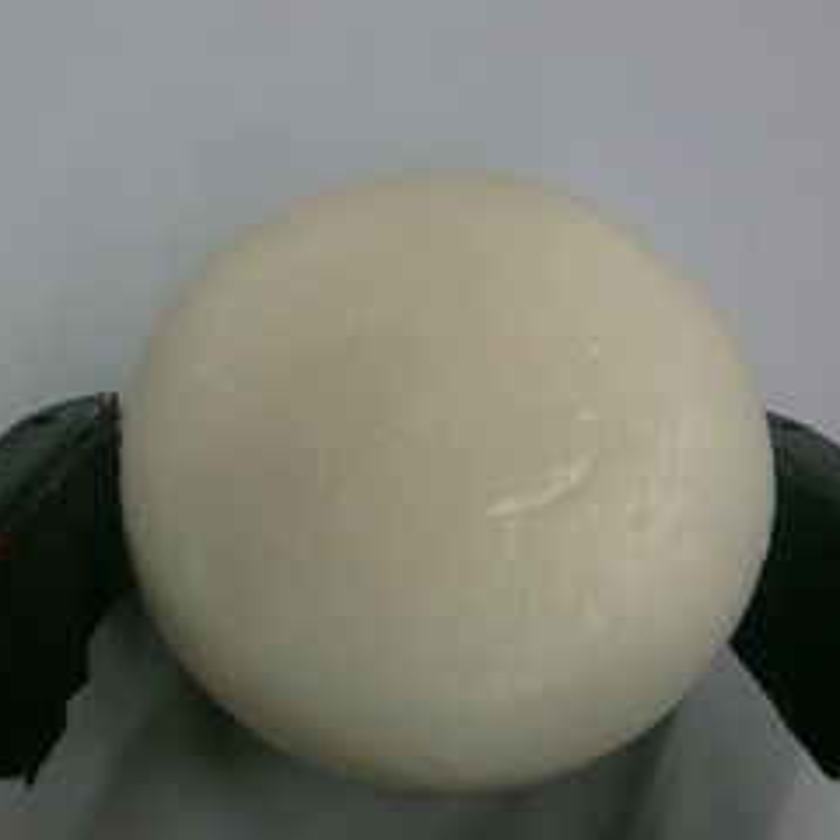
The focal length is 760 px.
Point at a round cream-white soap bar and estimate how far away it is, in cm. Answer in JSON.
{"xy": [449, 495], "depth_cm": 6.8}
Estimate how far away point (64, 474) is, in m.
0.076
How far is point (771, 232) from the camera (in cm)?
12.1
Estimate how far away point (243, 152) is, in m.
0.126
